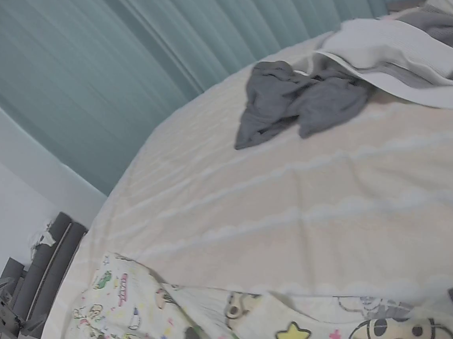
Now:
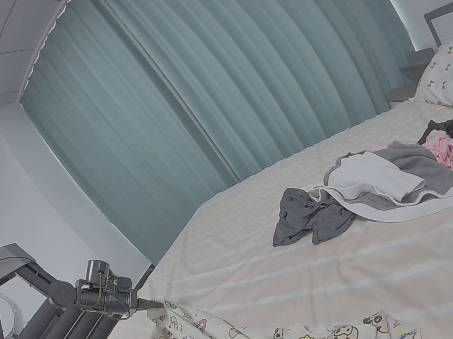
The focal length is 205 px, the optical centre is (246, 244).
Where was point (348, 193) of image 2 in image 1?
[360, 59]
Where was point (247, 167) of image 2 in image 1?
[216, 80]
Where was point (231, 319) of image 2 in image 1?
[165, 269]
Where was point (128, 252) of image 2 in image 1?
[87, 193]
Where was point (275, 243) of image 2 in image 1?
[238, 145]
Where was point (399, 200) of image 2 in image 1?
[445, 76]
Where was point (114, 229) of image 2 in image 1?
[68, 170]
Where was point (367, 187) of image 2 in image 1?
[390, 54]
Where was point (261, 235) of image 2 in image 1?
[220, 139]
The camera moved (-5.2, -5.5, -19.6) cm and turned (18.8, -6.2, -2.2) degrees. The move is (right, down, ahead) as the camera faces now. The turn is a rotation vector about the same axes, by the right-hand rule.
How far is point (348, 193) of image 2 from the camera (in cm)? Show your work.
Same point in image 1: (360, 59)
Lens distortion: too large to triangulate
Depth ≈ 44.7 cm
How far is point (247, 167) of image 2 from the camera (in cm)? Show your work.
Same point in image 1: (216, 80)
Lens distortion: too large to triangulate
Depth ≈ 160.4 cm
